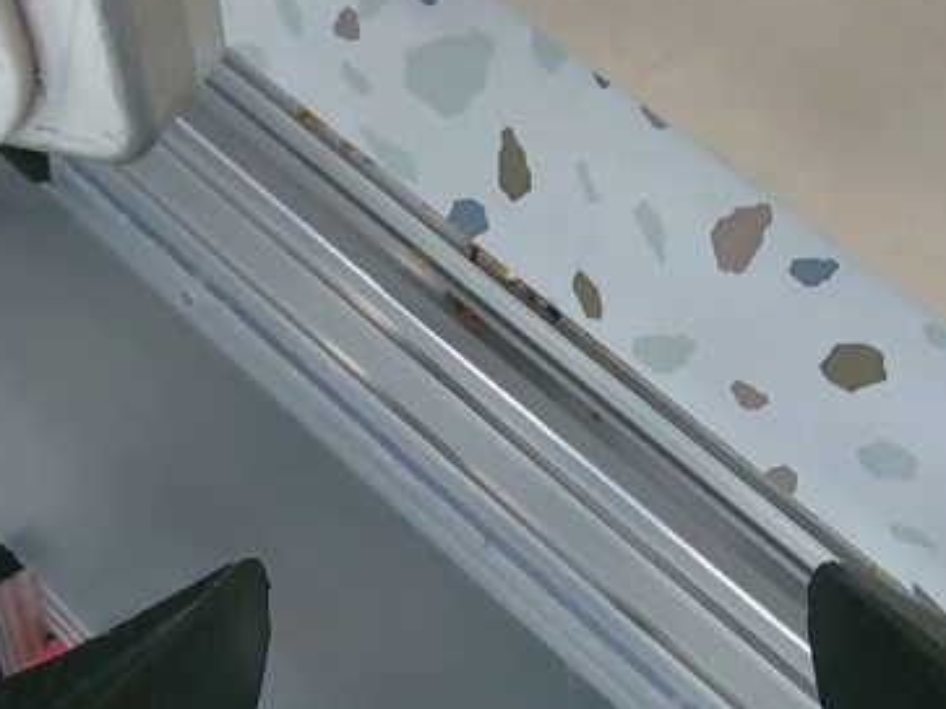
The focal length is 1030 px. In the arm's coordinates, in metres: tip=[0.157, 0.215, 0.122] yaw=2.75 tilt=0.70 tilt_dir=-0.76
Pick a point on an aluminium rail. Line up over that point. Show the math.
Aluminium rail: pixel (553, 431)
Where the gripper would land: (869, 291)
Gap right in the picture ≈ -0.088 m
Gap up in the picture ≈ -0.076 m
Picture right, in the arm's axes = (cos(yaw), sin(yaw)) = (cos(2.75), sin(2.75)) = (-0.924, 0.382)
Picture up, in the arm's axes = (-sin(yaw), cos(yaw)) = (-0.382, -0.924)
Move = gap right × picture right + gap up × picture up = -0.088 × (-0.924, 0.382) + (-0.076) × (-0.382, -0.924) = (0.110, 0.037) m
New position = tip + move = (0.157, 0.215) + (0.110, 0.037) = (0.267, 0.252) m
Distance to move = √(0.110² + 0.037²) = 0.116 m
Already lined up (within 0.02 m)? 0.116 ≥ 0.02, so no
